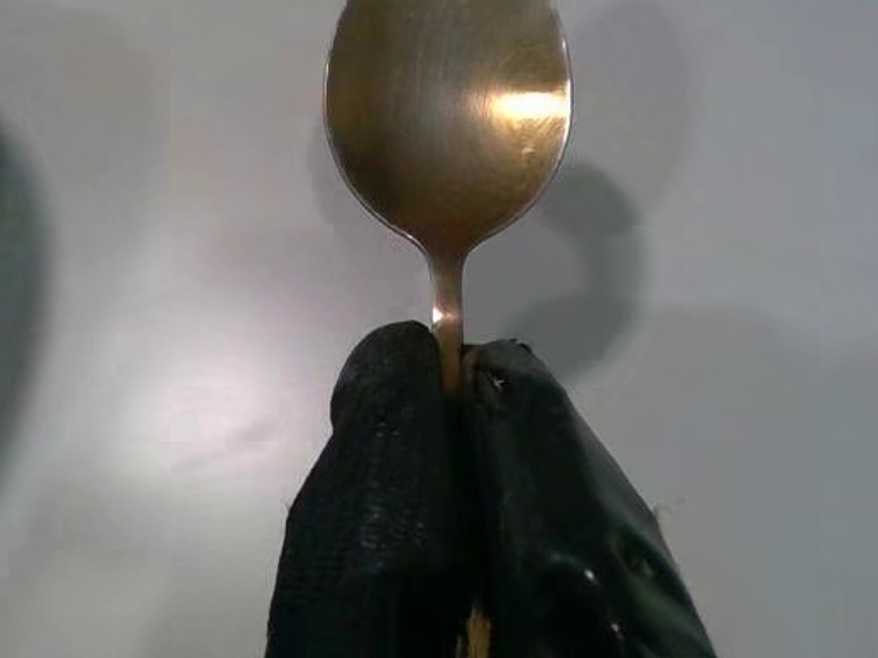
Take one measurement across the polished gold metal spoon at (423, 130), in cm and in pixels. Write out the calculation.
True size ≈ 4.1 cm
Edges: (325, 87), (546, 185)
Size in the image = √((546 - 325)² + (185 - 87)²) = 242 px
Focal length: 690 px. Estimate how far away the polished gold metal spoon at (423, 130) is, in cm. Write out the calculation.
Distance = focal length · true size / size in the image = 690 · 4.1 / 242 = 11.7 cm
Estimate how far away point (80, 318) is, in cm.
16.2
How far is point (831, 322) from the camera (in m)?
0.139
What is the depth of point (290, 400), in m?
0.150
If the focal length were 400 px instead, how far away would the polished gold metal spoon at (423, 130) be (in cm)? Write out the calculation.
Distance = focal length · true size / size in the image = 400 · 4.1 / 242 = 6.8 cm
